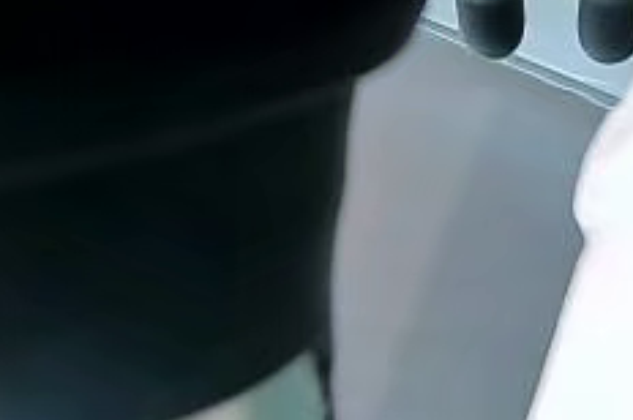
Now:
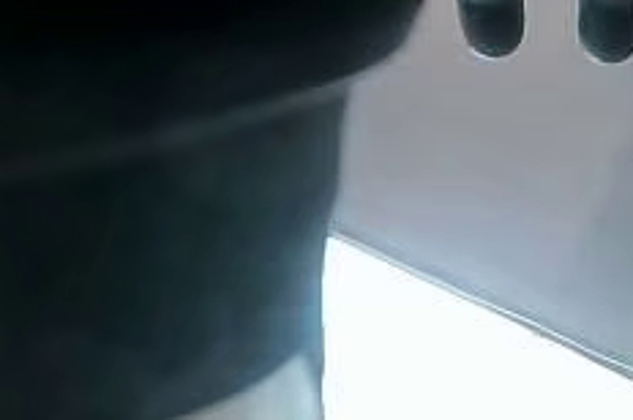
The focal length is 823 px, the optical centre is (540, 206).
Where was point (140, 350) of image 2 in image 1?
on the gripper
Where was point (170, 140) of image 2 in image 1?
on the gripper
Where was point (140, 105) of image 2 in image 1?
on the gripper
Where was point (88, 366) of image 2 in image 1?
on the gripper
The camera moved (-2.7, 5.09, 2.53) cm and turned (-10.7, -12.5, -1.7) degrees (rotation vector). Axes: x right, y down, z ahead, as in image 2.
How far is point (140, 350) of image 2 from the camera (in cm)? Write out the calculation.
Match in image 1: it moves with the camera, so can't triangulate
Estimated depth ~ 5.3 cm
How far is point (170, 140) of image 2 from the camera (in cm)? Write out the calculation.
Match in image 1: it moves with the camera, so can't triangulate
Estimated depth ~ 5.0 cm
